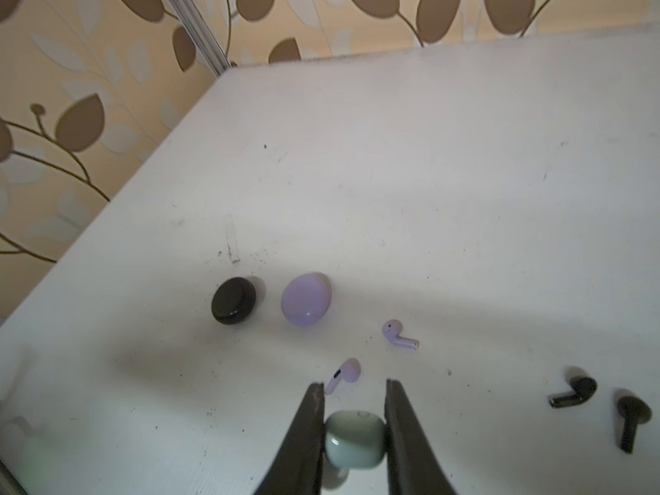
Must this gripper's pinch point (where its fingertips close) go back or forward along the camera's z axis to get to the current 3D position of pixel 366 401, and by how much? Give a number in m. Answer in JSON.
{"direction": "forward", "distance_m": 0.136}

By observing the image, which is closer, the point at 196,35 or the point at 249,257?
the point at 249,257

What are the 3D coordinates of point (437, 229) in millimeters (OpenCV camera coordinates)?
(116, -18, 285)

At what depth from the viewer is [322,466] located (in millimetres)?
86

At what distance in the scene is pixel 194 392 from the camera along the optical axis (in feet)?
0.957

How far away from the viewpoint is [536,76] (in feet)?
1.146

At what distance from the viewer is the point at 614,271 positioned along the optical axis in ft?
0.691

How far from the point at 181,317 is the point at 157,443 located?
0.116 meters

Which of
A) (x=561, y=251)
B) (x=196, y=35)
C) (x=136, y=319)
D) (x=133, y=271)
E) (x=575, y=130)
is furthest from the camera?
(x=196, y=35)

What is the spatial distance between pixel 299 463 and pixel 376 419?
0.114 feet

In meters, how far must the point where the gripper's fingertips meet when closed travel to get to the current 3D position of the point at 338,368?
0.163

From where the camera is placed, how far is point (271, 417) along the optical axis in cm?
25.2

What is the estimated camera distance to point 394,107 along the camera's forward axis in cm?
41.4

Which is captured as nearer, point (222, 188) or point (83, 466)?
point (83, 466)

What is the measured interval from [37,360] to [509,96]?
0.690 metres

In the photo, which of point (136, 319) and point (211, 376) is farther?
point (136, 319)

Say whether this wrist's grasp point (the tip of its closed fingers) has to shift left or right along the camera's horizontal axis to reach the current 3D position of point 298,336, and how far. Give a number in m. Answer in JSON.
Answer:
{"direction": "left", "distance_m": 0.037}

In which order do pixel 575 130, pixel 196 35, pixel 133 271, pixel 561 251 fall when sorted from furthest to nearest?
pixel 196 35
pixel 133 271
pixel 575 130
pixel 561 251

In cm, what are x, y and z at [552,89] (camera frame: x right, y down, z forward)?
(28.7, -19.2, 32.9)

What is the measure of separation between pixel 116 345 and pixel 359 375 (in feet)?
0.990

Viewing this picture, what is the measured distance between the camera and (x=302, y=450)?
0.066 m

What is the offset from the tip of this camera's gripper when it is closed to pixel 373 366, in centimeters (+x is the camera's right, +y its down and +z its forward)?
(3.2, 4.9, 14.7)

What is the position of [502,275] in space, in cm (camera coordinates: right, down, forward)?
(15.8, 2.4, 24.1)

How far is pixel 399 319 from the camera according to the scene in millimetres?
254

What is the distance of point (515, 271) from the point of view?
0.239 metres

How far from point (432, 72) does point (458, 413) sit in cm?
44.8

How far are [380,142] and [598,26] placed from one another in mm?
367
